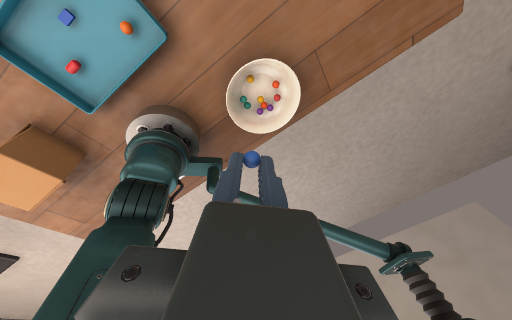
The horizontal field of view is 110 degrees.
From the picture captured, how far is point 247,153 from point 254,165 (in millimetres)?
12

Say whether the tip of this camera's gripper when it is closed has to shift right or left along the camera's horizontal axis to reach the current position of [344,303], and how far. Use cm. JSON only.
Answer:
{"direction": "right", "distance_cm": 1.9}

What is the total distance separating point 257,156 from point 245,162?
1.2 centimetres

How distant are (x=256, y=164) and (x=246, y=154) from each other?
12 mm

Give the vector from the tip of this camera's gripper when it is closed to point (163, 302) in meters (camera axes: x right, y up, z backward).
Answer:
(-0.018, -0.033, 0.124)

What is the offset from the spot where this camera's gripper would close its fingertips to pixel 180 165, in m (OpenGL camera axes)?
(-0.140, -0.009, -0.180)

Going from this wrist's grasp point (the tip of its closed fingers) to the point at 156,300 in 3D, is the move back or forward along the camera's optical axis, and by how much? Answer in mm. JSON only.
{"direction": "back", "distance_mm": 123}

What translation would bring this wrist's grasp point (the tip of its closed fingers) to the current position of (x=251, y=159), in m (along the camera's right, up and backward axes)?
(0.001, 0.002, 0.015)

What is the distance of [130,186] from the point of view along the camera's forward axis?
0.25 m

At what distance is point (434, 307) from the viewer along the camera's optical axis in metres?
0.23

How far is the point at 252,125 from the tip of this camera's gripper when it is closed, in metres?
0.26

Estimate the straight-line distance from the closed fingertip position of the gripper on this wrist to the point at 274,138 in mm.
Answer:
1338

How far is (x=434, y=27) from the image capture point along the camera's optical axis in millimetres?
373

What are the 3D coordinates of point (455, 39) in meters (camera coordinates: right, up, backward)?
(1.323, 0.799, -1.206)

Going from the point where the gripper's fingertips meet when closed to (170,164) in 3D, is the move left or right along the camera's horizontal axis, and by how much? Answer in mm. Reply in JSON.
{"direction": "left", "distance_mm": 143}

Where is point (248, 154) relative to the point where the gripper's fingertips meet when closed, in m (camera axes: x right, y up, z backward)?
(-0.002, 0.007, 0.013)

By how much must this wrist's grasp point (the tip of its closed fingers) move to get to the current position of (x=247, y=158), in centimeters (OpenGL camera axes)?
(-0.3, 0.3, 1.4)

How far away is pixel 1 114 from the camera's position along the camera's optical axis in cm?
35.2

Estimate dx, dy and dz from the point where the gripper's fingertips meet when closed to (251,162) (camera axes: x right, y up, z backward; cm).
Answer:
(0.1, 0.0, 1.4)

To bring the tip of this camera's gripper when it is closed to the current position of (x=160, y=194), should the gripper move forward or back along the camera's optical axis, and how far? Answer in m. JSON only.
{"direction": "forward", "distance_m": 0.095}
